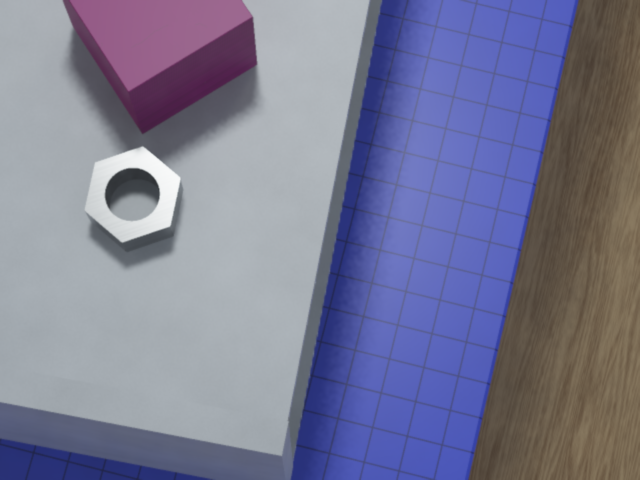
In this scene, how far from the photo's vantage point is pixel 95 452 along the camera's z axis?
2.998 feet

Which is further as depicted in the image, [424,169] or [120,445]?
[424,169]

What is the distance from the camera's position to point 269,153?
0.77 m

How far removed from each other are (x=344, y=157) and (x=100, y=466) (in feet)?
0.74

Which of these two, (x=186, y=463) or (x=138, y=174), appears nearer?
(x=138, y=174)

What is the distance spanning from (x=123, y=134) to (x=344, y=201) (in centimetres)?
23.7

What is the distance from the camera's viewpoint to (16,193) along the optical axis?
2.493ft

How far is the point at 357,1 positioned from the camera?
78.2 centimetres

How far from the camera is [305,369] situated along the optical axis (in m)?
0.94

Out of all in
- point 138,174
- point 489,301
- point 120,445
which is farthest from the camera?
point 489,301

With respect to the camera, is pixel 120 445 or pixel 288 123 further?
pixel 120 445

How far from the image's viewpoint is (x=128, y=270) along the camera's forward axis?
75.2 cm

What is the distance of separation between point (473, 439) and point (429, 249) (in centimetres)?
11.3

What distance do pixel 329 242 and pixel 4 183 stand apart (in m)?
0.25

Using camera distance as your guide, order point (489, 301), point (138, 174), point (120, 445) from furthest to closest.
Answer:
point (489, 301)
point (120, 445)
point (138, 174)

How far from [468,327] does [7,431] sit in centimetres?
26.7

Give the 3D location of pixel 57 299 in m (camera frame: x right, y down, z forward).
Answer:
(-0.117, 0.027, 0.749)

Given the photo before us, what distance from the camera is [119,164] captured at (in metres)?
0.74

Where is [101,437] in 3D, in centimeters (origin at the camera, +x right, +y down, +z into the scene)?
(-10.6, 9.6, 81.5)

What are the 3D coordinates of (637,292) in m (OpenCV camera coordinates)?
(0.327, 0.054, 1.724)

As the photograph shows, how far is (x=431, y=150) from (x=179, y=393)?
30.2cm

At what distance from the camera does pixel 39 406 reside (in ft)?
2.42

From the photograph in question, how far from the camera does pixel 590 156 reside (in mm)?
1757
